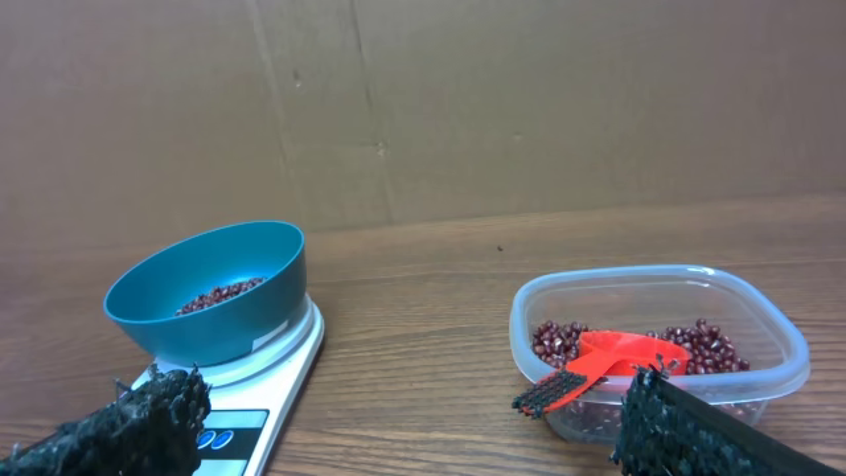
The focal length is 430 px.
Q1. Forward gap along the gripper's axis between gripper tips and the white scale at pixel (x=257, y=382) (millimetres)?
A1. Approximately 192 millimetres.

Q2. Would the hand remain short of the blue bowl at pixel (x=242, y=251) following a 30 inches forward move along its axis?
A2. No

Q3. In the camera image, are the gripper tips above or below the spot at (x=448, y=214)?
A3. The gripper tips appear below the spot at (x=448, y=214) in the camera image.

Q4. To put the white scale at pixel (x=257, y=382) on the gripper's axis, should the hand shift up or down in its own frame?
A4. For pointing at the white scale at pixel (x=257, y=382), the required vertical shift in the gripper's own frame is down.

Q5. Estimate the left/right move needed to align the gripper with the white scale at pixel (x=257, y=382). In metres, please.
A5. 0.132 metres left, more or less.

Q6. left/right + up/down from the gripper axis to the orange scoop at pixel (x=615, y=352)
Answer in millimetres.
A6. The gripper should go 120 millimetres right and 105 millimetres down.

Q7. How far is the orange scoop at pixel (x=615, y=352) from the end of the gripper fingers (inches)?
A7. 8.4 inches.

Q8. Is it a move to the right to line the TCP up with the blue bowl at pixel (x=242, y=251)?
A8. No

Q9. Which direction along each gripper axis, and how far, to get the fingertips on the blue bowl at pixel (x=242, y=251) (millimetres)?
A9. The hand-frame displacement from the fingertips to the blue bowl at pixel (x=242, y=251) is 190 millimetres left, 132 millimetres down and 332 millimetres forward.

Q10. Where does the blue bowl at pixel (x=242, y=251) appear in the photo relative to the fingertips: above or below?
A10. The blue bowl at pixel (x=242, y=251) appears above the fingertips in the photo.

